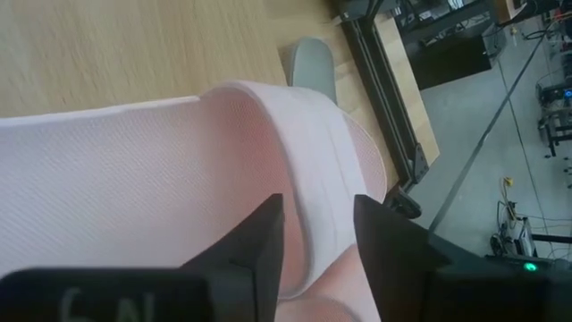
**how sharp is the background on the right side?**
Fairly soft and blurry

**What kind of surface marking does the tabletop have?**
It has a light brown wood-grain pattern.

**At what distance from the camera does the spot at (x=94, y=46) appear?**
12.9cm.

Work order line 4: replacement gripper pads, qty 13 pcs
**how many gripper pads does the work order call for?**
The work order calls for 13 pcs.

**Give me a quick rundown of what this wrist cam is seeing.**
Two black gripper fingers are at the bottom of the frame, next to a curved pale pink item with a ribbed surface lying on a wood-look tabletop. A rounded grey piece sticks out behind the pink item. Past the table edge on the right there's a grey floor with cables and some dark equipment, out of focus.

**Could you estimate how far the point at (x=295, y=179) is from the camera?**
11.3cm.

